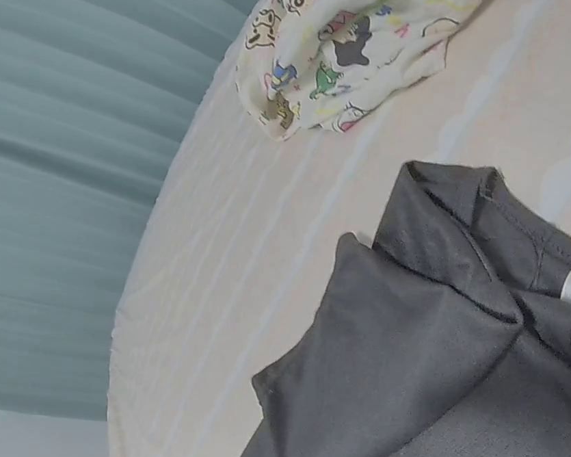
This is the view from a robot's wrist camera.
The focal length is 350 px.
estimated depth of the surface at (159,315) (m) ... 0.690
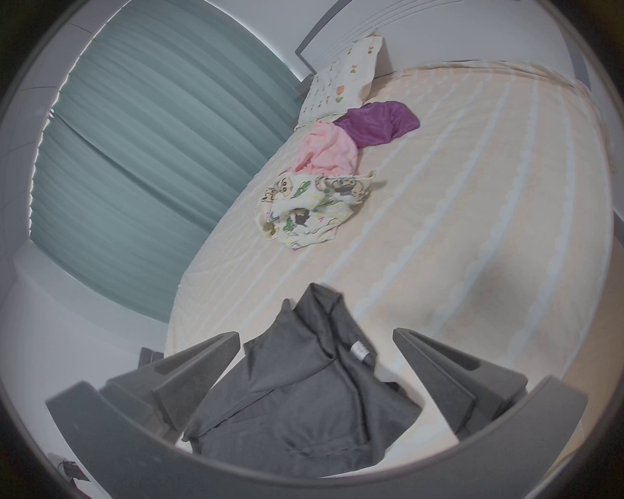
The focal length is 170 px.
estimated depth of the surface at (266,99) (m) ... 1.121
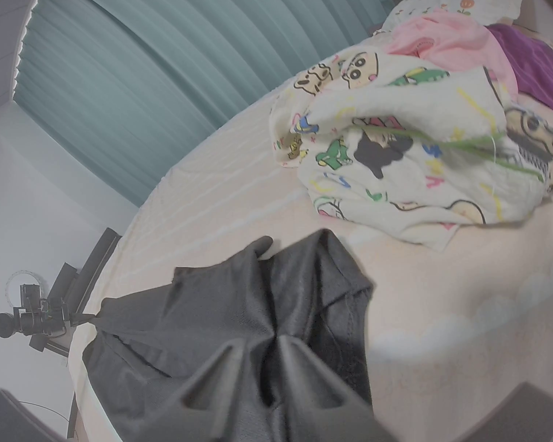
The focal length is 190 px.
estimated depth of the surface at (384,359) (m) ... 0.076
